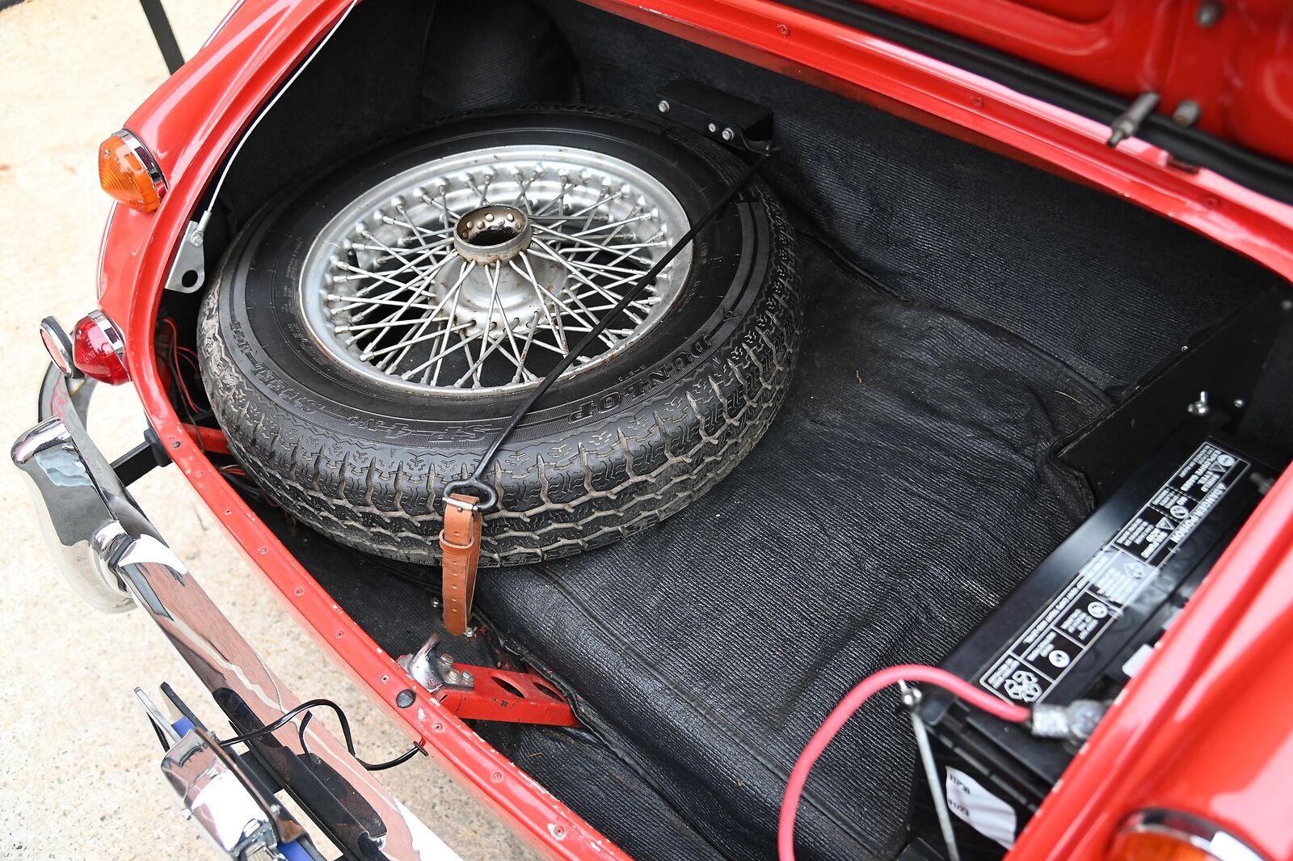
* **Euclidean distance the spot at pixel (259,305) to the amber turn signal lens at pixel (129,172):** 0.148 m
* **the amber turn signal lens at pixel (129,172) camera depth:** 1.095 m
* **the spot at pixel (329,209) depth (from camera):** 1.196 m
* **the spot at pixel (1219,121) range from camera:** 0.839 m
